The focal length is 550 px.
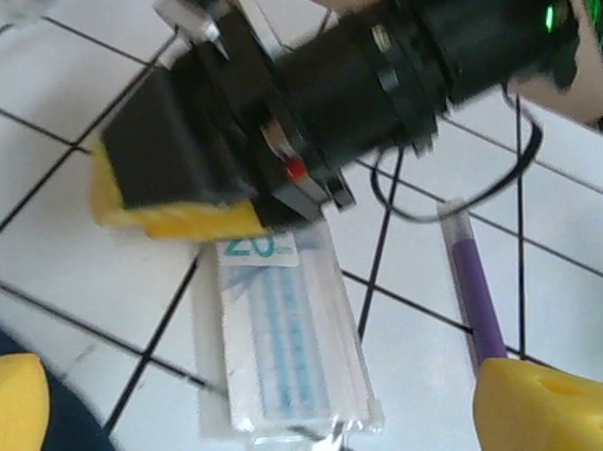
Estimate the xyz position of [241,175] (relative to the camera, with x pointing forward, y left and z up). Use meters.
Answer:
(0.198, 0.022, 0.018)

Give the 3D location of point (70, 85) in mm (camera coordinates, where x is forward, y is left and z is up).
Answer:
(349, 156, 94)

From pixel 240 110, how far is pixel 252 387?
14.6 cm

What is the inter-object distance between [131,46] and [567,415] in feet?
1.286

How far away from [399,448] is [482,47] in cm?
19.5

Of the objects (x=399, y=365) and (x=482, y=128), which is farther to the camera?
(x=482, y=128)

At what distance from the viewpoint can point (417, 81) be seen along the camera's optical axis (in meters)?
0.203

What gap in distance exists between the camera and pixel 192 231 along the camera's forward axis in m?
0.267

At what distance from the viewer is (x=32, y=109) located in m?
0.327

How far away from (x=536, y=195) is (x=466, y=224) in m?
0.098

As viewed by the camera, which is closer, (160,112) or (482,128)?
(160,112)

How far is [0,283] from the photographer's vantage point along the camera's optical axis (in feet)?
0.844

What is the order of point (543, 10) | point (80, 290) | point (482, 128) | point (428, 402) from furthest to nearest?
point (482, 128), point (428, 402), point (80, 290), point (543, 10)

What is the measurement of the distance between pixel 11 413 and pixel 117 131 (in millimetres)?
143

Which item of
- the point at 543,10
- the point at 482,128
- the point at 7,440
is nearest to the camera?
the point at 7,440

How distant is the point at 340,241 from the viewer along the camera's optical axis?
351 millimetres

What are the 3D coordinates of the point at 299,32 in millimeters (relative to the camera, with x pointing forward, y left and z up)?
(482, 2, 175)

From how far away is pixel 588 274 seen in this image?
413mm

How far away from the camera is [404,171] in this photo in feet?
1.357

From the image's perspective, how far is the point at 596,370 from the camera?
0.359 meters

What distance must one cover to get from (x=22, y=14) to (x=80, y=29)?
0.137 feet

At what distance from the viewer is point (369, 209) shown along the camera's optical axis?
0.377 meters

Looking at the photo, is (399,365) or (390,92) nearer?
(390,92)
